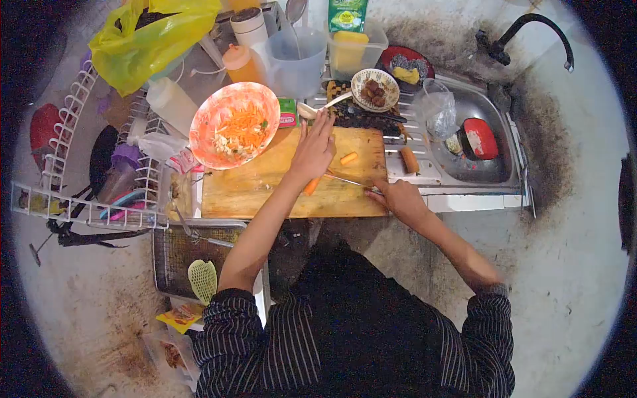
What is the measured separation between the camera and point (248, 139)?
371 millimetres

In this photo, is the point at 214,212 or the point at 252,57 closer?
the point at 252,57

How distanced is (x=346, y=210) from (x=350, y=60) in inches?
14.12

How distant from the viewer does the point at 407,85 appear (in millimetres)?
436

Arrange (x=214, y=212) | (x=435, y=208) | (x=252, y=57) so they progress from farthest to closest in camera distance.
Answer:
(x=435, y=208) > (x=214, y=212) > (x=252, y=57)

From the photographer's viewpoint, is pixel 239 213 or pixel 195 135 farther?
pixel 239 213

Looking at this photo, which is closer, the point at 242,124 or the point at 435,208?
the point at 242,124

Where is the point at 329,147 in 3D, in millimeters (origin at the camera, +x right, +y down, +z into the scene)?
(12, -105, 371)

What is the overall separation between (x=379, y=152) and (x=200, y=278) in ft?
2.187

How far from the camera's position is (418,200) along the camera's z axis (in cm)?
33.6

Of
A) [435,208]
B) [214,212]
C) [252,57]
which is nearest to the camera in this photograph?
[252,57]

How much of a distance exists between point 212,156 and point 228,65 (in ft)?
0.613

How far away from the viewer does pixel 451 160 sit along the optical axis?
558 millimetres

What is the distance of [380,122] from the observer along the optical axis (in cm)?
43.5

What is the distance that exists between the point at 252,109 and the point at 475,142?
71.9 centimetres

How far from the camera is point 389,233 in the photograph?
48.51 inches

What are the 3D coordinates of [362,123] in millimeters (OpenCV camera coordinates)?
(90, -183, 433)

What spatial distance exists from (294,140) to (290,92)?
139 millimetres

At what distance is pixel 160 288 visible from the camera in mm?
539

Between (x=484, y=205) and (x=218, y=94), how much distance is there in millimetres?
694

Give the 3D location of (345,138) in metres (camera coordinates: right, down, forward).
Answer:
(0.047, -0.137, 0.410)

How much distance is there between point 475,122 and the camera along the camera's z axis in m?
0.554

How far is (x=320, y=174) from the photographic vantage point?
0.363 meters
